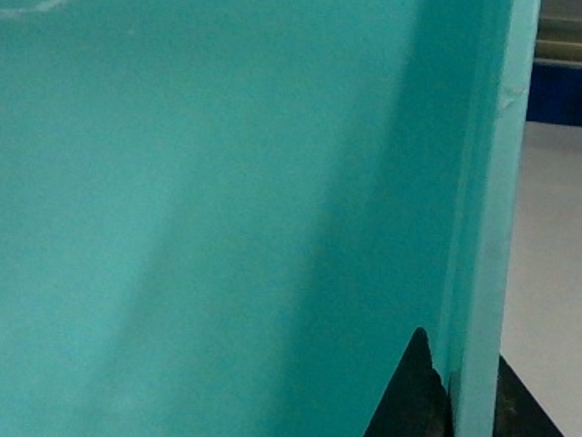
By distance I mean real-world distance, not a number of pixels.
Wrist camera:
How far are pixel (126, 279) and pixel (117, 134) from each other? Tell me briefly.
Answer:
4.7 centimeters
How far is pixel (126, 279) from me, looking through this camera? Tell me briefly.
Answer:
I'd estimate 20.0 centimeters.
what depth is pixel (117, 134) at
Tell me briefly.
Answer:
That's 21.4 centimeters.
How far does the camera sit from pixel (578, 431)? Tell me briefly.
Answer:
Depth: 33.2 centimeters.
